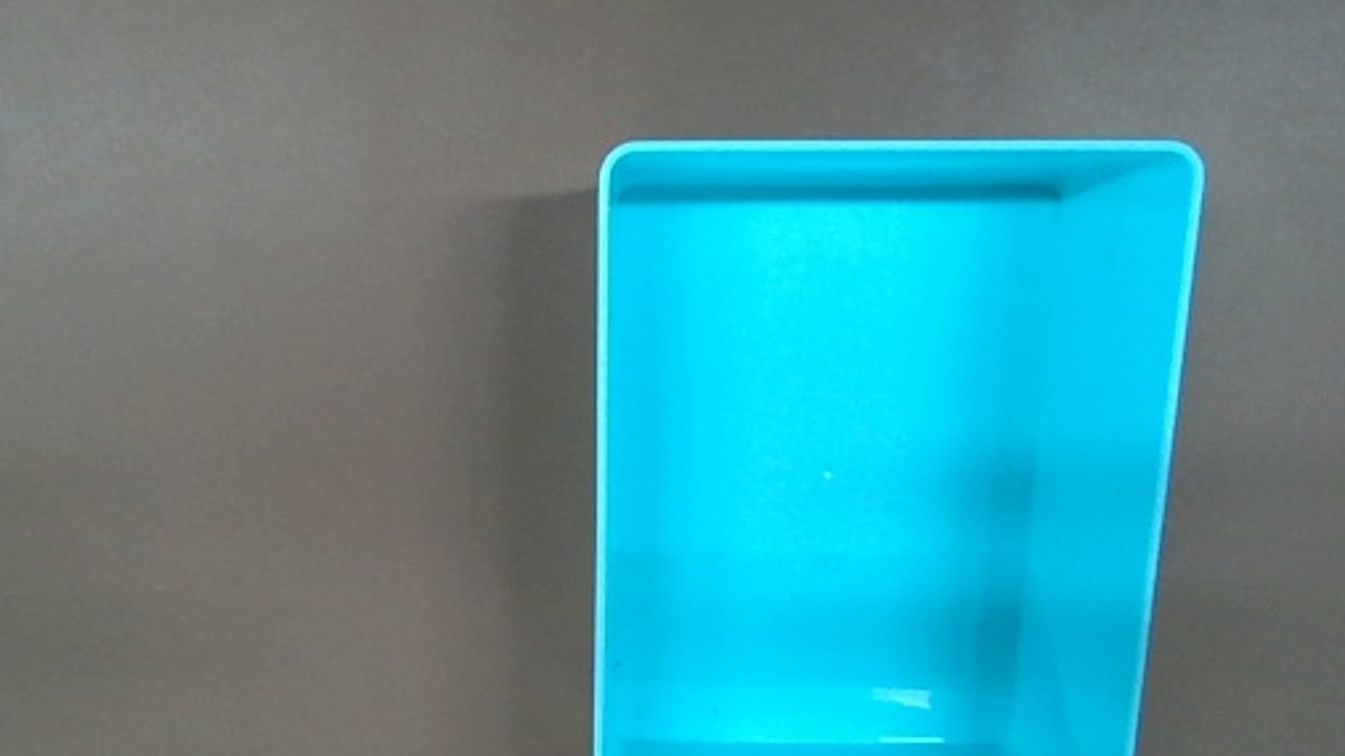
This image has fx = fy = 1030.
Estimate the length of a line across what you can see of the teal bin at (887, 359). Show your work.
True size ≈ 23.5 cm
Opposite edges: (598, 497), (1163, 505)
Apparent size = sqrt((1163 - 598)^2 + (505 - 497)^2) = 565 px
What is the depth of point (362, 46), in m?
0.459
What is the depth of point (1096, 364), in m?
0.431
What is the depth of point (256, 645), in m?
0.521
